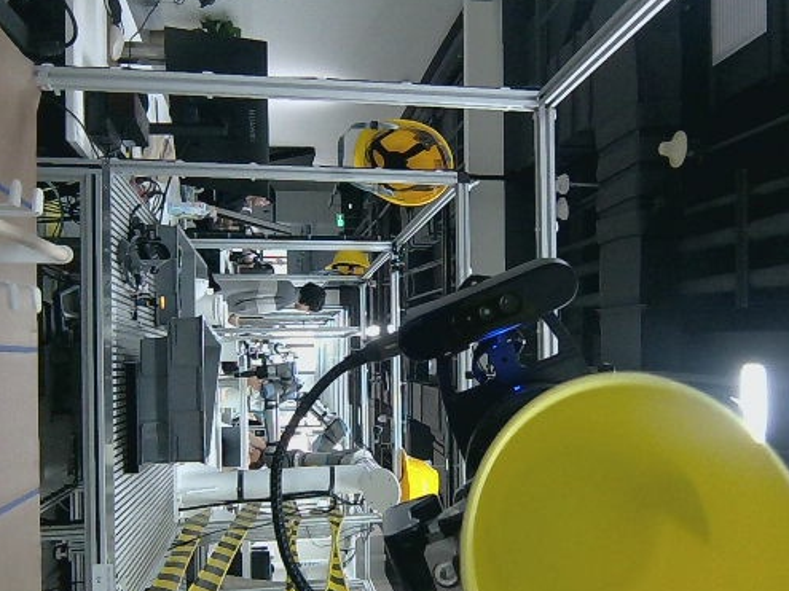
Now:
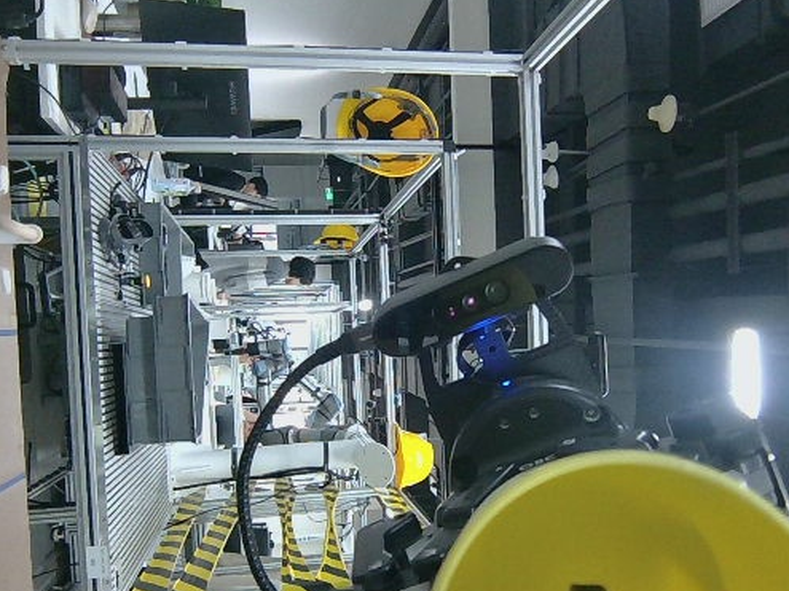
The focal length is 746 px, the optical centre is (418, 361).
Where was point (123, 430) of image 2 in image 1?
[133, 449]
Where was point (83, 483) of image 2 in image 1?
[92, 500]
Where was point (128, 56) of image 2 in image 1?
[153, 84]
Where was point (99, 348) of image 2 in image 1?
[113, 366]
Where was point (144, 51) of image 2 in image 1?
[169, 80]
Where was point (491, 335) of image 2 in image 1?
moved
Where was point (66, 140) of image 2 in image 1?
[89, 163]
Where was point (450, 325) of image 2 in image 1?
moved
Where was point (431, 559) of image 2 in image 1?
moved
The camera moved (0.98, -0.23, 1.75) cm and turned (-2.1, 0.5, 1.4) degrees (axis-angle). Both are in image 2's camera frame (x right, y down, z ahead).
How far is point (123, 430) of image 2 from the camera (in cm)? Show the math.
Same point in image 1: (133, 449)
Lens distortion: small
Corrected for the turn = (133, 449) rotated by (2.1, -0.5, -1.4) degrees = (129, 429)
Disparity in x = 129 - 123 = 6 px, too small to triangulate
Depth ≈ 202.4 cm
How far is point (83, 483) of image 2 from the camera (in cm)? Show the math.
Same point in image 1: (92, 500)
Lens distortion: small
Corrected for the turn = (92, 500) rotated by (2.1, -0.5, -1.4) degrees = (89, 480)
Disparity in x = 89 - 83 = 6 px, too small to triangulate
Depth ≈ 175.1 cm
